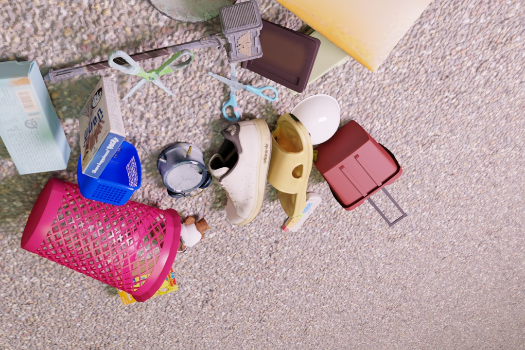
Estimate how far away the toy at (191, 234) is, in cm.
93.1
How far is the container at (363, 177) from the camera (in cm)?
91.8
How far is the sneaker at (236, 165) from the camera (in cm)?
84.2
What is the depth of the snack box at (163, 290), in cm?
100.6
